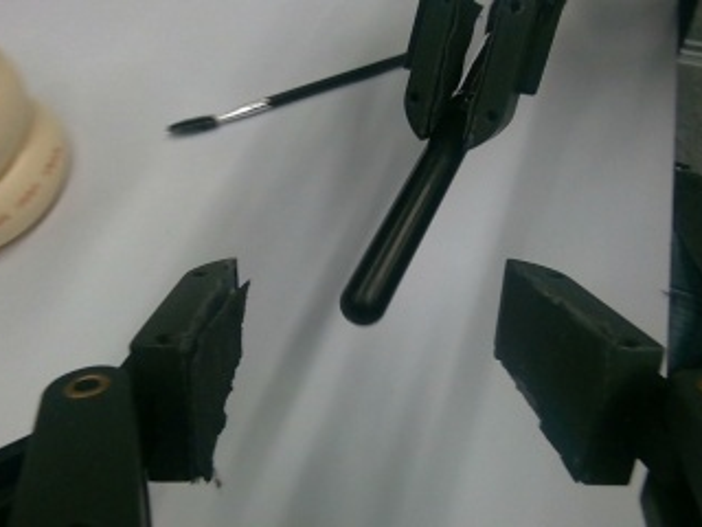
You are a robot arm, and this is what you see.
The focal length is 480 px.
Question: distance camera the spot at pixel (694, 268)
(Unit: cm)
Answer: 30.5 centimetres from the camera.

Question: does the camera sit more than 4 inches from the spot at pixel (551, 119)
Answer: Yes

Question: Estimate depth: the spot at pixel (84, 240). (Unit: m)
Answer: About 0.230 metres from the camera.

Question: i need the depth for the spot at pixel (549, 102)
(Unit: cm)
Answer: About 26.1 centimetres.

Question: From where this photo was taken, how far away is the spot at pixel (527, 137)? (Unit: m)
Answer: It's about 0.251 metres away.

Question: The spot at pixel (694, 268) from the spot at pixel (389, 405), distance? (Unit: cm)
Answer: 23.6 centimetres or so.

